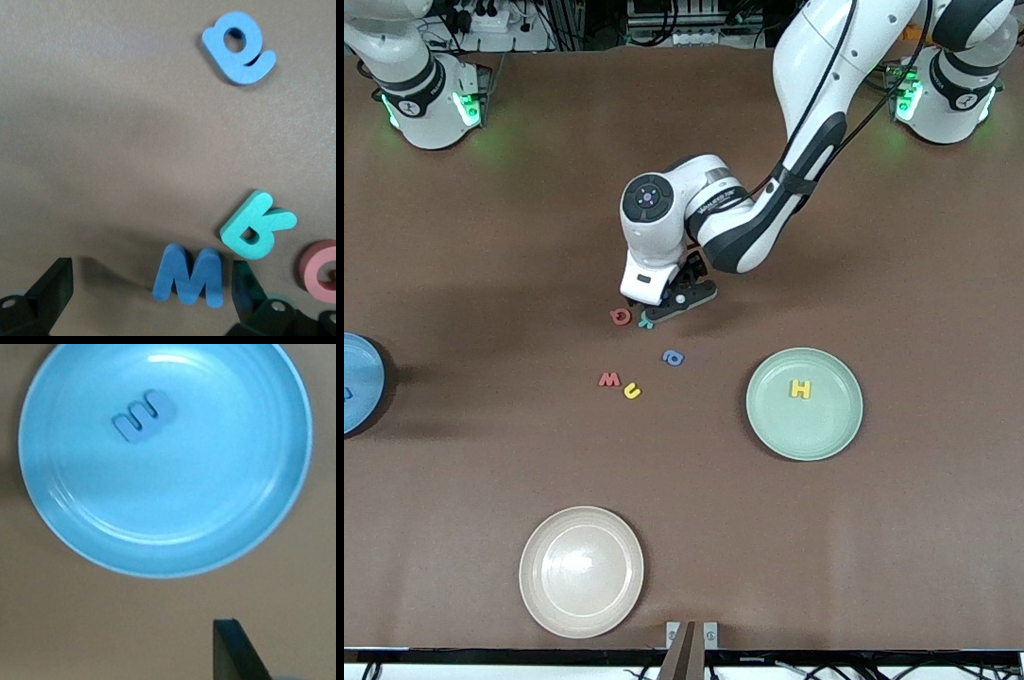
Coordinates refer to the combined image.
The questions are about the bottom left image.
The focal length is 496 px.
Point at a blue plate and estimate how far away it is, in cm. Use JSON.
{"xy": [202, 520], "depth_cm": 36.4}
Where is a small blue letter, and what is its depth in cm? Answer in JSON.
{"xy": [141, 416], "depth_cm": 33.9}
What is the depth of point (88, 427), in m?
0.345
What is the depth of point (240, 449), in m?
0.350
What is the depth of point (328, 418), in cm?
34.9
